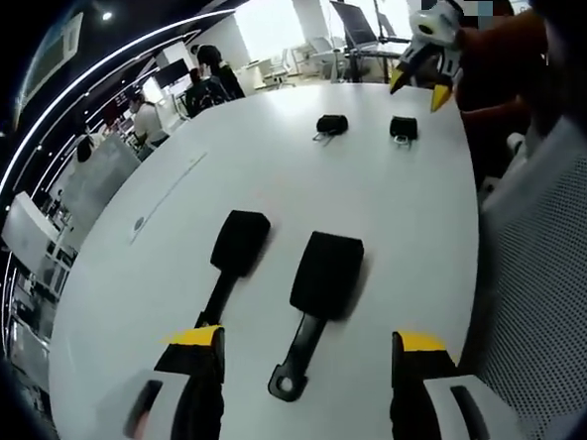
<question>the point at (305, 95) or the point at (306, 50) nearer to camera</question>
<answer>point at (305, 95)</answer>
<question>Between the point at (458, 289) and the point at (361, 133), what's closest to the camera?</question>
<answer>point at (458, 289)</answer>
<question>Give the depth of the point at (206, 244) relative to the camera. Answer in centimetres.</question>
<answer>27.7</answer>
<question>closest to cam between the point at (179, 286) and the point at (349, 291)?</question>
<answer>point at (349, 291)</answer>
